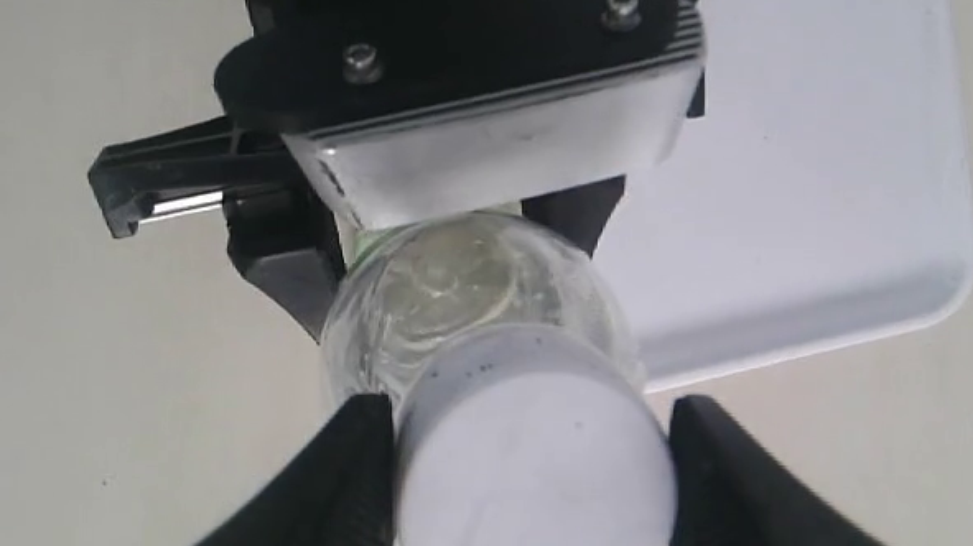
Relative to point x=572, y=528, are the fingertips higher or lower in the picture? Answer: Higher
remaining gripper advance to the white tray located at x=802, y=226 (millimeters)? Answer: About 242 mm
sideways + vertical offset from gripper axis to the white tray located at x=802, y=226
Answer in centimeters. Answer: Right 12.6 cm, then down 5.1 cm
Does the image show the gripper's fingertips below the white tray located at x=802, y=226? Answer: Yes
